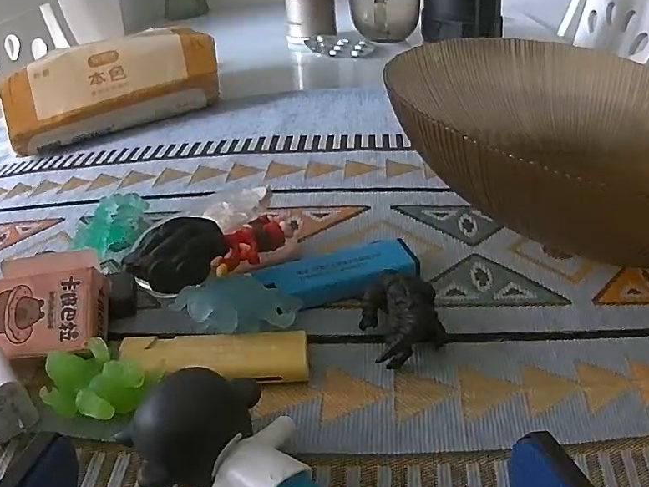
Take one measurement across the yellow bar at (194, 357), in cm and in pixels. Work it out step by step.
Actual size: about 7.5 cm
Edges: (119, 357), (308, 357)
Size in pixels = 308 - 119 = 189 px
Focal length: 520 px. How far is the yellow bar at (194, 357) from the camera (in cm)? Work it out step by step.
Distance from the camera = focal length * actual size / size in pixels = 520 * 7.5 / 189 = 20.6 cm
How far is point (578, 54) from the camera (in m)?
0.326
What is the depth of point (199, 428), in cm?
15.0
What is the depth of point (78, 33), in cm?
86.2
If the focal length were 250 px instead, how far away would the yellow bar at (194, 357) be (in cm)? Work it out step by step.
Distance from the camera = focal length * actual size / size in pixels = 250 * 7.5 / 189 = 9.9 cm
